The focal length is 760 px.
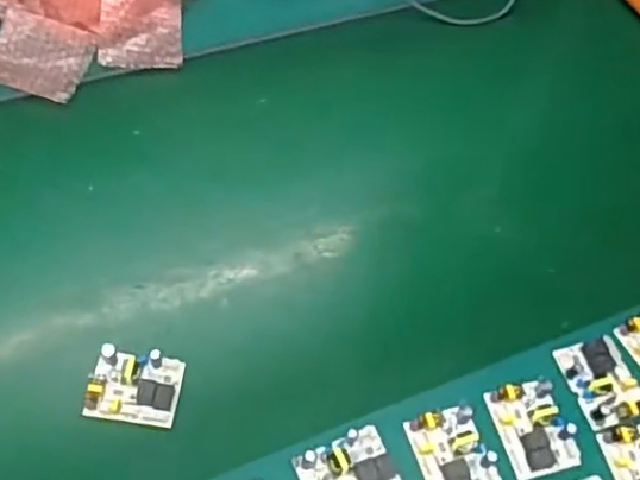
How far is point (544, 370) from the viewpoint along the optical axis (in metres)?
0.757

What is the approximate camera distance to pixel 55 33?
906mm

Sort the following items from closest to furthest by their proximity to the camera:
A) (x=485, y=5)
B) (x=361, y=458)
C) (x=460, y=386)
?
(x=361, y=458), (x=460, y=386), (x=485, y=5)

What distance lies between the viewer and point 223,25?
3.223 ft

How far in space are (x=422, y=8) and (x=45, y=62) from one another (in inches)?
19.79

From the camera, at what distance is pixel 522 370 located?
0.760 metres

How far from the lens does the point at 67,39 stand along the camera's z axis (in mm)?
908

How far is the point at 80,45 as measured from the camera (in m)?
0.910

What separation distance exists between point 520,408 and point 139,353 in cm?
35.9

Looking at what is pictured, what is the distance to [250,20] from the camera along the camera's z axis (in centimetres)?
99.7

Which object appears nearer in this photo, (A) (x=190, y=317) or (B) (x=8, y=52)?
(A) (x=190, y=317)

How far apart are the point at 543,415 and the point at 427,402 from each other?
0.105 metres

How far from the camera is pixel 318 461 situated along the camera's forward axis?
67.4 cm

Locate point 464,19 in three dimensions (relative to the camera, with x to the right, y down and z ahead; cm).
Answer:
(20.4, -31.2, 106.5)

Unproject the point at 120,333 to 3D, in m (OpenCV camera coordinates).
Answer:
(-0.196, 0.091, 0.753)

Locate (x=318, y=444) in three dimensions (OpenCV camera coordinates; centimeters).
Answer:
(-0.2, 18.2, 69.7)

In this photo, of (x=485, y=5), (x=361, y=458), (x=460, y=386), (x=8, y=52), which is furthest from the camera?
(x=485, y=5)

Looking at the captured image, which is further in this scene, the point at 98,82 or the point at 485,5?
the point at 485,5

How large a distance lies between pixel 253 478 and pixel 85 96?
494 mm

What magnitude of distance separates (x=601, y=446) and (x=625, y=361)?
0.095m

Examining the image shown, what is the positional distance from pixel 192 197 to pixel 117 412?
14.11 inches

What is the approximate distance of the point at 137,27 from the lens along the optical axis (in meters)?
0.936

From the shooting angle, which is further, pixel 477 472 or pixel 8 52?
pixel 8 52
